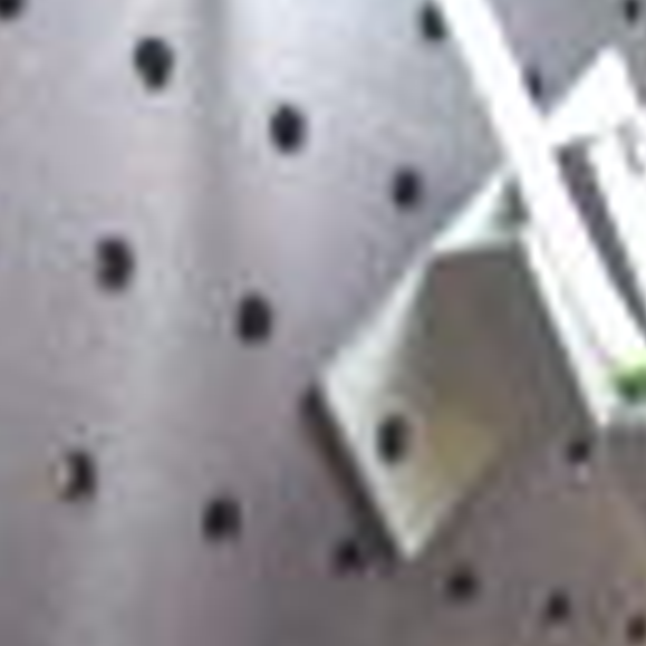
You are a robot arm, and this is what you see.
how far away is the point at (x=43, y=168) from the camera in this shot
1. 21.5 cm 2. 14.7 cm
2
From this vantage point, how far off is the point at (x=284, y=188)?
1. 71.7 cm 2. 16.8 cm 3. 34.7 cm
2
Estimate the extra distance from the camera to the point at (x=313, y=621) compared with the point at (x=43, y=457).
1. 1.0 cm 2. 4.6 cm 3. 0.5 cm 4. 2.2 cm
4
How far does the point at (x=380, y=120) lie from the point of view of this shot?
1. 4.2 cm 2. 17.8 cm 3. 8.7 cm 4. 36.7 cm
2
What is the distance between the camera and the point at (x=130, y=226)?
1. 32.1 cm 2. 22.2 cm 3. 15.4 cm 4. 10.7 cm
3
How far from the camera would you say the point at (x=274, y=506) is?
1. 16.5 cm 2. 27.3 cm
1
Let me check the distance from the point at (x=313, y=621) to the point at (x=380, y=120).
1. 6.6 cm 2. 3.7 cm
1
